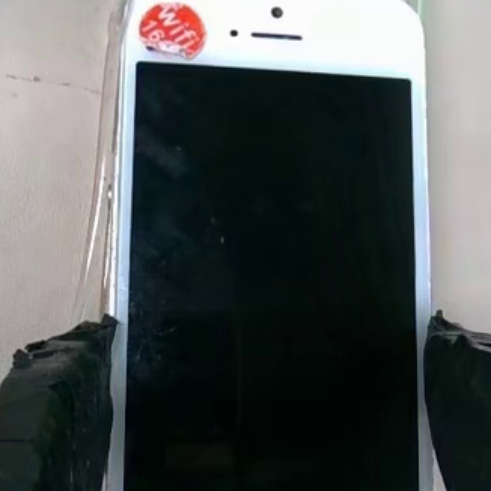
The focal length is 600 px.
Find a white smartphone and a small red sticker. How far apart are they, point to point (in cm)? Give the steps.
White smartphone: pixel (273, 332), depth ≈ 9.6 cm
Small red sticker: pixel (166, 29), depth ≈ 10.0 cm
Difference across the image ≈ 5.4 cm
Depth difference = 10.0 - 9.6 = 0.4 cm
Straight-line distance = sqrt(difference across the image^2 + depth difference^2) = sqrt(5.4^2 + 0.4^2) = 5.4 cm
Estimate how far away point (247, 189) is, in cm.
9.8
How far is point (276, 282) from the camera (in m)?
0.097
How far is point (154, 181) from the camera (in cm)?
9.7
